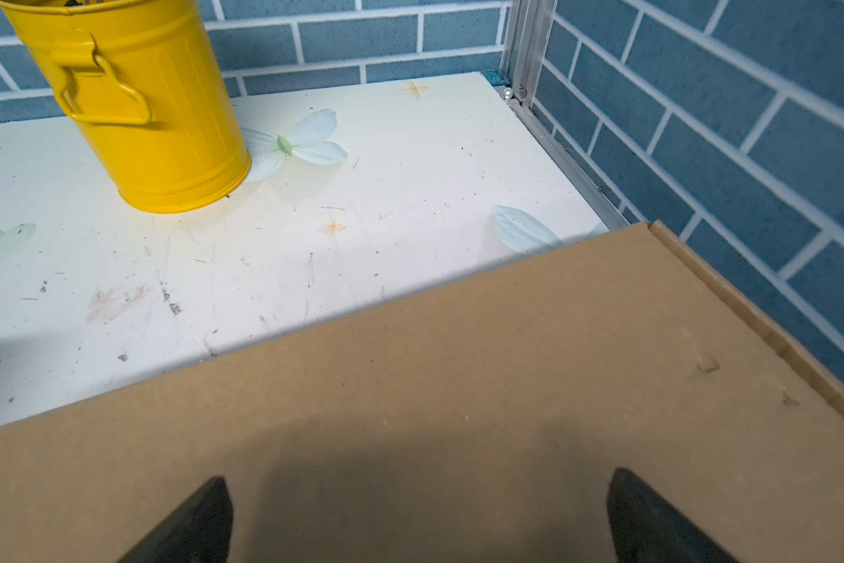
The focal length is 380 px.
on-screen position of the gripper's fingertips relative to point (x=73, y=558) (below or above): above
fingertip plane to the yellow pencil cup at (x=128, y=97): 161 mm
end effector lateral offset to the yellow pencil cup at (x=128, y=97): 150 mm left
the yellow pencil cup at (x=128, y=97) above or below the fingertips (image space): above
